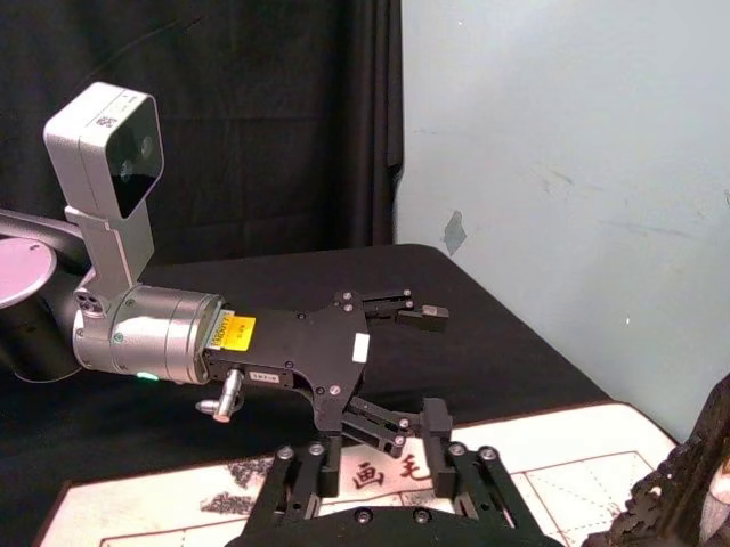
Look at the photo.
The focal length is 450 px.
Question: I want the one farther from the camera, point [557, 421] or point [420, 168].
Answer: point [420, 168]

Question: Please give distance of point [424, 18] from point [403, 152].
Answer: about 0.237 metres

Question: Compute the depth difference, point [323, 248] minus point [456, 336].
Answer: about 0.488 metres

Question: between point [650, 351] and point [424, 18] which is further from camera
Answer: point [424, 18]

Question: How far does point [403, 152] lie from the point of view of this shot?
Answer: about 0.894 metres

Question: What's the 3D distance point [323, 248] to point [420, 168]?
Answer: about 0.305 metres

